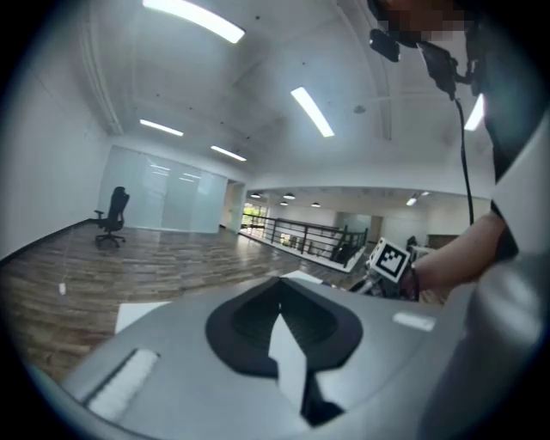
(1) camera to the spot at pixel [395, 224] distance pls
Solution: 3644 millimeters.
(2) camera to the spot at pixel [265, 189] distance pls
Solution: 4927 millimeters.
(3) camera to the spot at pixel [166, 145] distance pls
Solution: 3057 millimeters.
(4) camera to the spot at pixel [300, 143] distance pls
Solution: 3719 millimeters.
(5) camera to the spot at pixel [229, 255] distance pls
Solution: 2736 millimeters.
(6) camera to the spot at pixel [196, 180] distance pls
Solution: 3990 millimeters.
